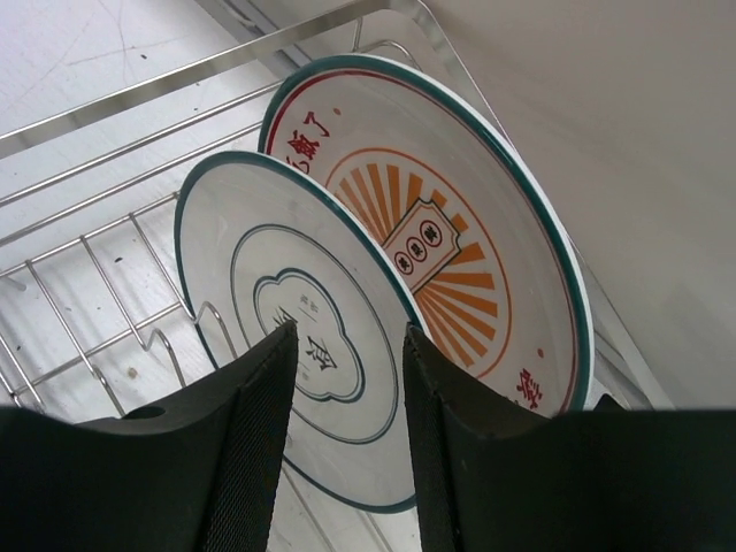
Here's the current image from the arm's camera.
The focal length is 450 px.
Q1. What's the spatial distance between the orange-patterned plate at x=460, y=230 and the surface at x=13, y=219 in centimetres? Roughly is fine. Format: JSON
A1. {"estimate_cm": 28}

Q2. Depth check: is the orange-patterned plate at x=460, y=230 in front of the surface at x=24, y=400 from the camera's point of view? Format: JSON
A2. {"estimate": true}

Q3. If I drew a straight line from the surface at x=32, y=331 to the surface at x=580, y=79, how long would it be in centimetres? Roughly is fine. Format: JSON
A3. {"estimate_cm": 34}

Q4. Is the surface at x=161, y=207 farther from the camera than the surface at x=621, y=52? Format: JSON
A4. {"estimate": true}

